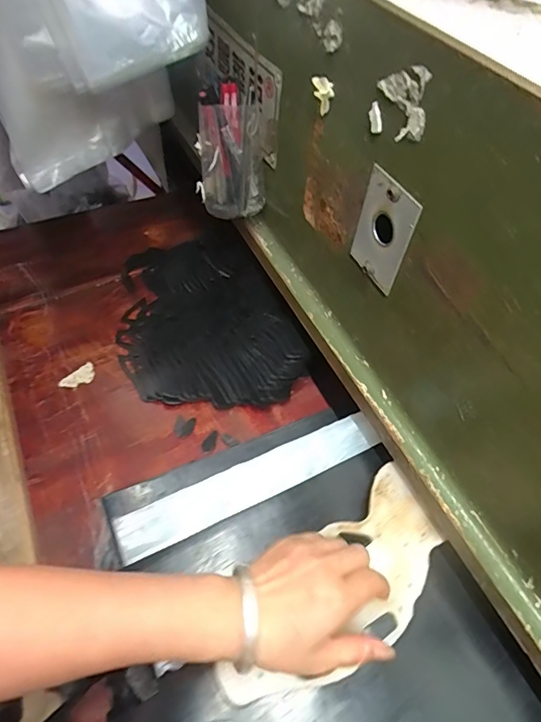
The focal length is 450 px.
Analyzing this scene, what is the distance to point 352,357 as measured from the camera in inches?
18.42

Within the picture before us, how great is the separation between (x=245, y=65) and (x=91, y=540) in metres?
0.53

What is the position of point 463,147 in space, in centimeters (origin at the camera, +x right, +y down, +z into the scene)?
(11.9, -13.1, 27.6)

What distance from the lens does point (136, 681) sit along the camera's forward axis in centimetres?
38.0

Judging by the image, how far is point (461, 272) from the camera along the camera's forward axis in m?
0.31

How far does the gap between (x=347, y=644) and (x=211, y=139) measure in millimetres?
483

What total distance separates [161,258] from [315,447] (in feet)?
1.29

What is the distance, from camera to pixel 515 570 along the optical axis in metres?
0.35

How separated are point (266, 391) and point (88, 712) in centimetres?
34.1

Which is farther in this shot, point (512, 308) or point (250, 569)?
point (250, 569)

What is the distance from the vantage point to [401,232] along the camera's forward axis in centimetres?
34.5

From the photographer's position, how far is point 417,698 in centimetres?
34.7

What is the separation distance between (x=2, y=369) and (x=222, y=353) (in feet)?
0.90

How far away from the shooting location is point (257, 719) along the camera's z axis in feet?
1.09

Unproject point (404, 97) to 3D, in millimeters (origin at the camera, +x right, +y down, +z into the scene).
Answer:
(90, -176, 300)

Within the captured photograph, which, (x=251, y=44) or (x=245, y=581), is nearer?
(x=245, y=581)

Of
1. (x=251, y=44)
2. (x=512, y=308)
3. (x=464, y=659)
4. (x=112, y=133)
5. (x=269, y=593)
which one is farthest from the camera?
(x=112, y=133)

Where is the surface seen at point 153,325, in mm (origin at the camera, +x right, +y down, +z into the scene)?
(-159, -47, 606)

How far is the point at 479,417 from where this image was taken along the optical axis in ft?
1.11

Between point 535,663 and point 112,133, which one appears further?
point 112,133

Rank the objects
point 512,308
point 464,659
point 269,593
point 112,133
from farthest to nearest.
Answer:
point 112,133 > point 464,659 > point 269,593 > point 512,308

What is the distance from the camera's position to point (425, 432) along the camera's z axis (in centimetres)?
40.4

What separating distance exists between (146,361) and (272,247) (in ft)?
0.71
